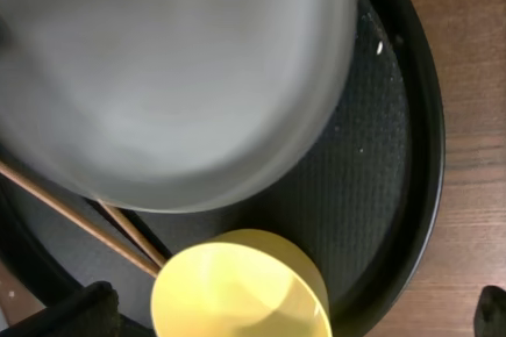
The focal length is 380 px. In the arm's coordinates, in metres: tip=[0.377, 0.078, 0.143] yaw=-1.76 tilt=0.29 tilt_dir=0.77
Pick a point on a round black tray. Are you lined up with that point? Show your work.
Round black tray: pixel (350, 206)
Going straight down, the gripper lands at: (353, 161)
Gap right in the image: about 0.001 m
Gap up in the image: about -0.029 m
Image right, in the arm's axes = (cos(yaw), sin(yaw)) = (cos(-1.76), sin(-1.76)) = (-0.188, -0.982)
Image up, in the arm's axes = (-sin(yaw), cos(yaw)) = (0.982, -0.188)
Move = gap right * image right + gap up * image up = 0.001 * (-0.188, -0.982) + (-0.029) * (0.982, -0.188) = (-0.029, 0.004) m
Goal = tip + move = (0.377, 0.078) + (-0.029, 0.004) = (0.348, 0.082) m
Length of the move = sqrt((-0.029)^2 + 0.004^2) = 0.029 m
Lined up (within 0.02 m)? 0.029 >= 0.02, so no
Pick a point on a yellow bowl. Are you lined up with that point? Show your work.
Yellow bowl: pixel (240, 301)
Going straight down, the gripper lands at: (353, 161)
Gap right in the image: about -0.075 m
Gap up in the image: about -0.108 m
Image right, in the arm's axes = (cos(yaw), sin(yaw)) = (cos(-1.76), sin(-1.76)) = (-0.188, -0.982)
Image up, in the arm's axes = (-sin(yaw), cos(yaw)) = (0.982, -0.188)
Move = gap right * image right + gap up * image up = -0.075 * (-0.188, -0.982) + (-0.108) * (0.982, -0.188) = (-0.092, 0.094) m
Goal = tip + move = (0.377, 0.078) + (-0.092, 0.094) = (0.285, 0.172) m
Length of the move = sqrt((-0.092)^2 + 0.094^2) = 0.132 m
Lined up (within 0.02 m)? 0.132 >= 0.02, so no
